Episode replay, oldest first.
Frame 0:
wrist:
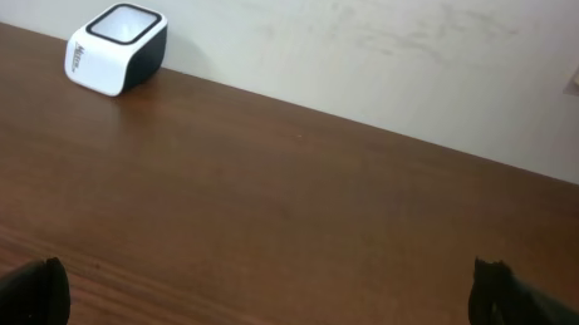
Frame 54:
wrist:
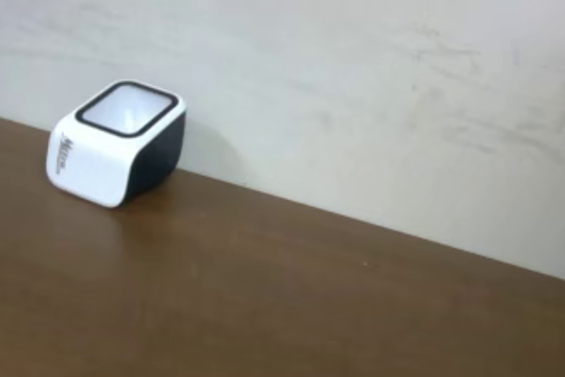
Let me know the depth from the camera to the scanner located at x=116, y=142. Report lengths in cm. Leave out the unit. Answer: 51
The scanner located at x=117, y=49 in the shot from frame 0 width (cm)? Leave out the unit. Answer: 13
